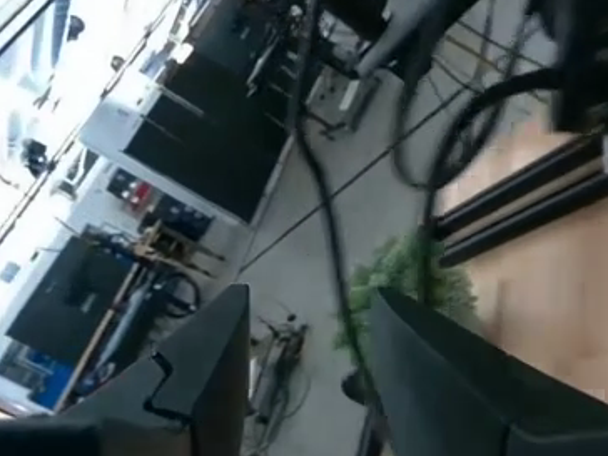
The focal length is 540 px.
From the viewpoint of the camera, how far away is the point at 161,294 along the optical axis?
313.2cm

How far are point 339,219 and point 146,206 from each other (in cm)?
213.9

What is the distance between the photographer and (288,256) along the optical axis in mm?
4307

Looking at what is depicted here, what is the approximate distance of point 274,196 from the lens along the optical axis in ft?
18.123

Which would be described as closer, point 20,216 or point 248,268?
point 20,216

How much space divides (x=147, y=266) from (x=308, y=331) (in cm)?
103.2

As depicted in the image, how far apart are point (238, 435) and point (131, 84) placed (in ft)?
16.780

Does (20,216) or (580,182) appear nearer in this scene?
(580,182)

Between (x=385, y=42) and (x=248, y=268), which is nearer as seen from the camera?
(x=385, y=42)

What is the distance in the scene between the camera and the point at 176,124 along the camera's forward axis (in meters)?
5.070

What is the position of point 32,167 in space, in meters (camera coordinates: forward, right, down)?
(4.501, -2.361, -0.521)

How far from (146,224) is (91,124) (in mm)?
1039

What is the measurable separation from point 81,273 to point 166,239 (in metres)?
2.091

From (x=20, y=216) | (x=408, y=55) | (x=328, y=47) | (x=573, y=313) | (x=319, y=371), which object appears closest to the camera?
(x=573, y=313)

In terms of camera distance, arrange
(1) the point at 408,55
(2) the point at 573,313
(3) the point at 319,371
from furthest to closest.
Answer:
(3) the point at 319,371 > (1) the point at 408,55 > (2) the point at 573,313

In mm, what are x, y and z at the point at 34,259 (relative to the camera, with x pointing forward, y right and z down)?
(4442, -2306, 273)

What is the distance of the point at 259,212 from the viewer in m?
5.419

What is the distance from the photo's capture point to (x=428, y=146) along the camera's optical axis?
3126 mm

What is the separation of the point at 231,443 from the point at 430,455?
0.029 metres

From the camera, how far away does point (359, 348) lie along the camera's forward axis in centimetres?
51.9

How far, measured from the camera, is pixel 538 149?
622 millimetres

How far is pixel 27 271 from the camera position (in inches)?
173.08

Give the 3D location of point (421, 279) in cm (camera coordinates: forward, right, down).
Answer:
(49.7, 10.4, 4.6)
